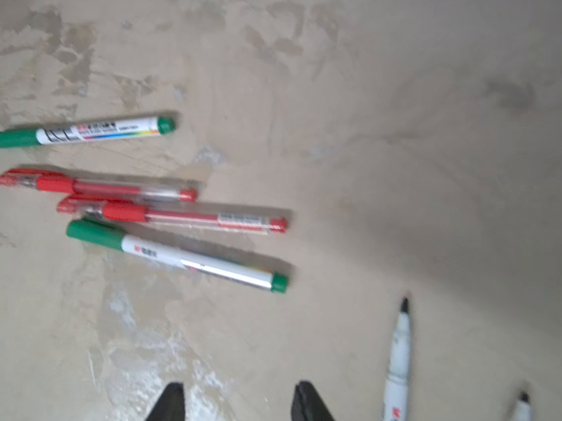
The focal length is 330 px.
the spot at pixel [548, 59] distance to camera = 0.187 m.
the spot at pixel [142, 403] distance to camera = 0.183 m.
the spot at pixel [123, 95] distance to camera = 0.219 m.
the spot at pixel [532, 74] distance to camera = 0.186 m.
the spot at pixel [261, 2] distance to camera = 0.216 m.
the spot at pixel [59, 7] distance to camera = 0.241 m.
